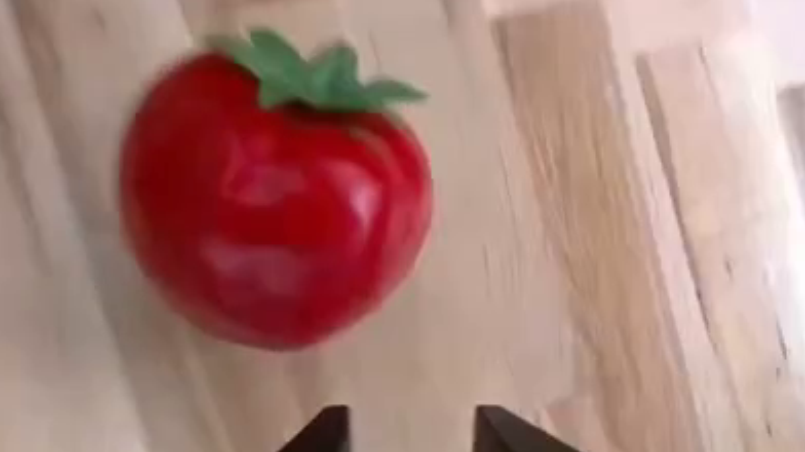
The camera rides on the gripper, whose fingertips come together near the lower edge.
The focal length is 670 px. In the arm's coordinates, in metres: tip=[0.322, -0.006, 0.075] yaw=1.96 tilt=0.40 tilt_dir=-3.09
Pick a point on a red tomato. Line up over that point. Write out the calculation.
Red tomato: pixel (278, 196)
Spot straight below the gripper: (356, 386)
Error right in the image ≈ -0.024 m
Error up in the image ≈ 0.042 m
Image right, in the arm's axes = (cos(yaw), sin(yaw)) = (cos(1.96), sin(1.96)) = (-0.379, 0.925)
Image up, in the arm's axes = (-sin(yaw), cos(yaw)) = (-0.925, -0.379)
Move = error right · image right + error up · image up = -0.024 · (-0.379, 0.925) + 0.042 · (-0.925, -0.379) = (-0.030, -0.038) m
Target = tip + move = (0.322, -0.006) + (-0.030, -0.038) = (0.292, -0.044) m
Length of the move = √((-0.030)² + (-0.038)²) = 0.048 m
Already lined up (within 0.02 m)? 0.048 ≥ 0.02, so no
